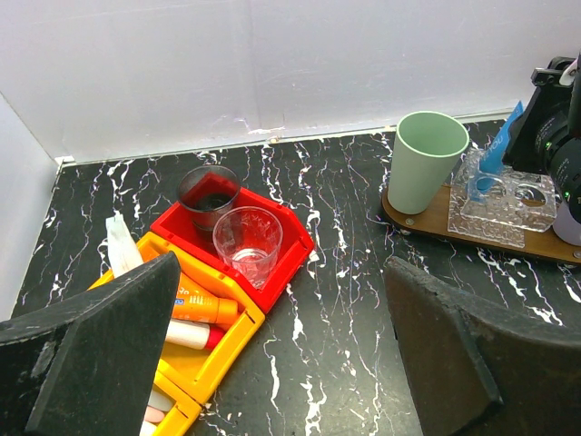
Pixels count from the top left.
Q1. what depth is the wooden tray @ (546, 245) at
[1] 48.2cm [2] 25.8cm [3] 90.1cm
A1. 1

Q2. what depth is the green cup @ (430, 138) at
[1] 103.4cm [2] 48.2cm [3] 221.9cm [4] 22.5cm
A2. 2

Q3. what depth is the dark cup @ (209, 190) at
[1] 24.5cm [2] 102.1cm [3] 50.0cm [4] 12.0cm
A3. 3

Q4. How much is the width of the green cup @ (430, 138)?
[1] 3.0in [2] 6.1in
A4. 1

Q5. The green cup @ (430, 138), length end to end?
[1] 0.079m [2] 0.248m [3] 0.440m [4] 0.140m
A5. 4

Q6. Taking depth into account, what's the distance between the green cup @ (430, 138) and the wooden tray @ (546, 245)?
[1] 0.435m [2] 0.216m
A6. 2

